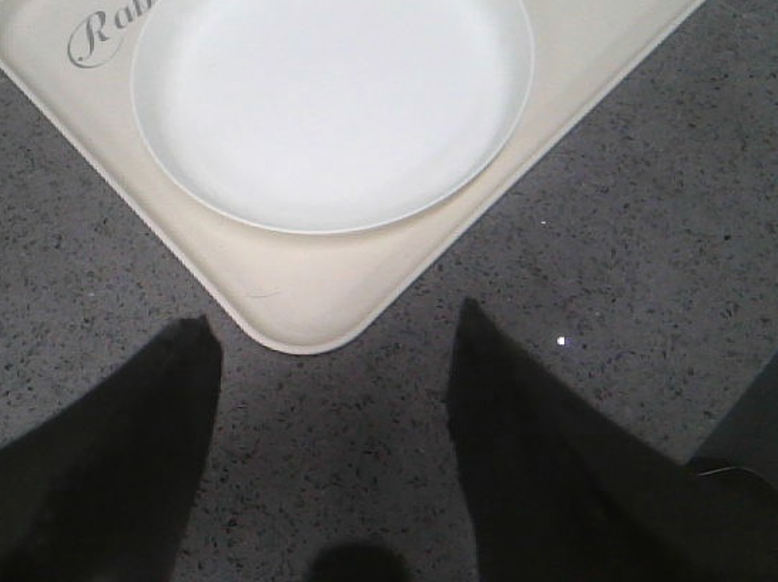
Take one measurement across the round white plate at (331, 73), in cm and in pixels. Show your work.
True size: about 18.5 cm
Edges: (133, 70), (532, 70)
Size in the image = 532 - 133 = 399 px
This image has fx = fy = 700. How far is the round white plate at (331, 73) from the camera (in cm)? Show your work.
Depth = focal length * true size / size in the image = 700 * 18.5 / 399 = 32.5 cm
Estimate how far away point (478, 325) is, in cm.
11.4
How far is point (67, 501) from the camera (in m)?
0.069
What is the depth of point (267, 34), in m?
0.353
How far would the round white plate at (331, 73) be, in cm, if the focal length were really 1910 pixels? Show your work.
Depth = focal length * true size / size in the image = 1910 * 18.5 / 399 = 88.6 cm
